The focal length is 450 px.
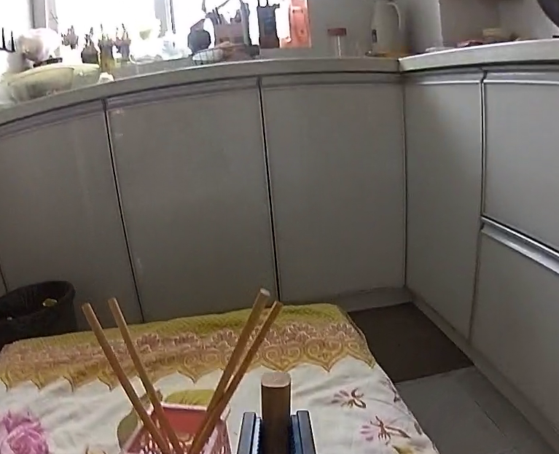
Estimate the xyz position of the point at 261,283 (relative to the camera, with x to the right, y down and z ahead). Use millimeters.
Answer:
(-53, 163, 1291)

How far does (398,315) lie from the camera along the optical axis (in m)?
1.367

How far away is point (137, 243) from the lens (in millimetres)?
1190

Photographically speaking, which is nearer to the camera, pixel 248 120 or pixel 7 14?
pixel 248 120

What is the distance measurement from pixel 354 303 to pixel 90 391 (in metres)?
0.962

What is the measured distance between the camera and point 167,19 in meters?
1.654

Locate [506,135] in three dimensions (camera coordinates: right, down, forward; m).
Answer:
(0.443, -0.198, 0.801)

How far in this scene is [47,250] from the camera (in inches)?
44.93

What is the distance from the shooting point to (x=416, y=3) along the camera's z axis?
152.8 cm

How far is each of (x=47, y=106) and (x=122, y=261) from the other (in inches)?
19.00

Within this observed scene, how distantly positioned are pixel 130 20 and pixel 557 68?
156.3 cm

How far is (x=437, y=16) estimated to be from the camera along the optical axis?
142.0 centimetres

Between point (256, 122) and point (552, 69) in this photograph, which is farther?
point (256, 122)

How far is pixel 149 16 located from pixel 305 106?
0.923 m

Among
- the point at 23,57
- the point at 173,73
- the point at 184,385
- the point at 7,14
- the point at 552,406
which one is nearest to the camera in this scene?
the point at 184,385

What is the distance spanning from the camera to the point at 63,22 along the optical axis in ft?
5.154

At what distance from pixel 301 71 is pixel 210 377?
86.5cm

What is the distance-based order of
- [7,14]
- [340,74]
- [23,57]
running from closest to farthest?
[340,74], [7,14], [23,57]

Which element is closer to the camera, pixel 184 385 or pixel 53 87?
pixel 184 385

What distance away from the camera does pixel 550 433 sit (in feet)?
2.364

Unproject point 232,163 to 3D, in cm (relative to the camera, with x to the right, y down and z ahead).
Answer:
(-12.4, -17.1, 118.8)

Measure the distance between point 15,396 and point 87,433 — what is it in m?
0.167

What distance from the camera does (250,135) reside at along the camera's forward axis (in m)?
1.179
